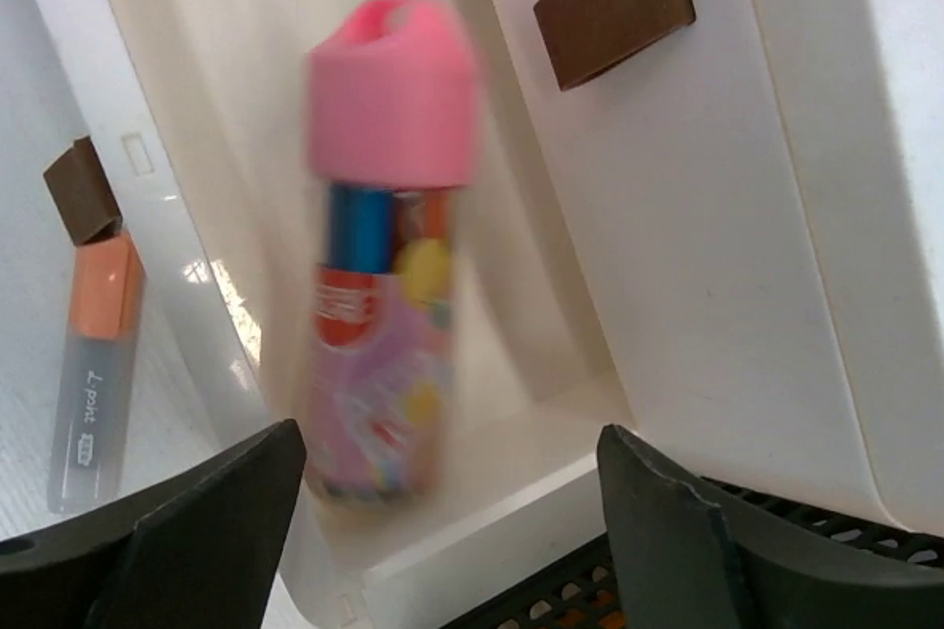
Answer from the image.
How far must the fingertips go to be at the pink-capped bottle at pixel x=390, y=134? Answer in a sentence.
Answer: Right now, the pink-capped bottle at pixel x=390, y=134 is 7.2 centimeters from the gripper tips.
